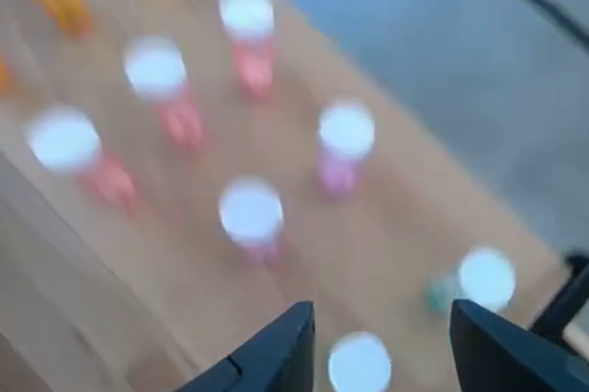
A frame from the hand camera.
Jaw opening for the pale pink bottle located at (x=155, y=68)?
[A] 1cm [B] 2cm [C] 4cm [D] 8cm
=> [B] 2cm
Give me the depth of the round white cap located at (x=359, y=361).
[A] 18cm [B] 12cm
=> [A] 18cm
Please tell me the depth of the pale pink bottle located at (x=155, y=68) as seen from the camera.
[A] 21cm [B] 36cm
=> [A] 21cm
